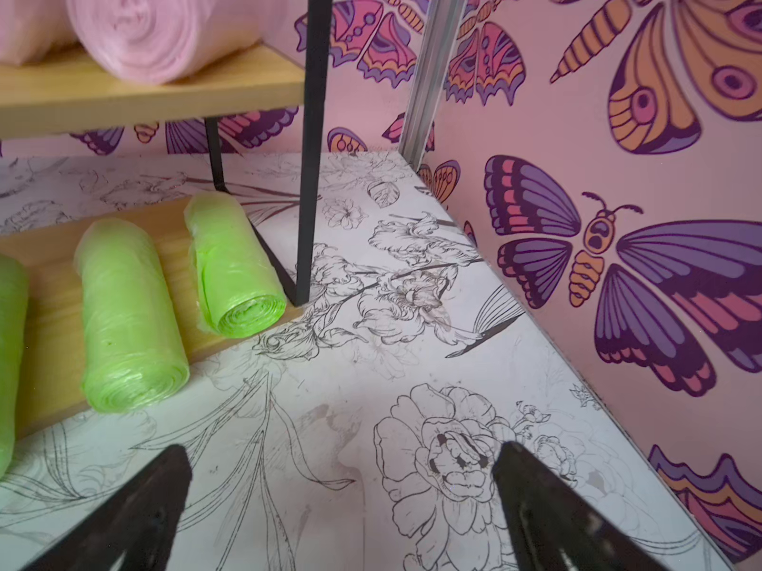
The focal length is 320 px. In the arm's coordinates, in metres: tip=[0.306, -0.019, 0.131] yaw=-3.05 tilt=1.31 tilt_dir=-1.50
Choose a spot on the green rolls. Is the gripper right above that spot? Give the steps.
Green rolls: at (130, 317)
Going straight down, the gripper lands at: (325, 556)
Error right in the picture ≈ -0.131 m
Error up in the picture ≈ 0.099 m
Picture right, in the arm's axes = (cos(yaw), sin(yaw)) = (cos(-3.05), sin(-3.05)) = (-0.996, -0.091)
Picture up, in the arm's axes = (-sin(yaw), cos(yaw)) = (0.091, -0.996)
Move = error right * picture right + error up * picture up = -0.131 * (-0.996, -0.091) + 0.099 * (0.091, -0.996) = (0.139, -0.087) m
Target = tip + move = (0.306, -0.019) + (0.139, -0.087) = (0.445, -0.106) m
Length of the move = sqrt(0.139^2 + (-0.087)^2) = 0.164 m
Lined up (within 0.02 m)? 0.164 >= 0.02, so no
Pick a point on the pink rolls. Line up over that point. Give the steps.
Pink rolls: at (169, 34)
Going straight down, the gripper lands at: (325, 556)
Error right in the picture ≈ -0.077 m
Error up in the picture ≈ 0.117 m
Picture right, in the arm's axes = (cos(yaw), sin(yaw)) = (cos(-3.05), sin(-3.05)) = (-0.996, -0.091)
Picture up, in the arm's axes = (-sin(yaw), cos(yaw)) = (0.091, -0.996)
Move = error right * picture right + error up * picture up = -0.077 * (-0.996, -0.091) + 0.117 * (0.091, -0.996) = (0.087, -0.110) m
Target = tip + move = (0.306, -0.019) + (0.087, -0.110) = (0.393, -0.129) m
Length of the move = sqrt(0.087^2 + (-0.110)^2) = 0.140 m
Lined up to begin with (within 0.02 m)? 0.140 >= 0.02, so no
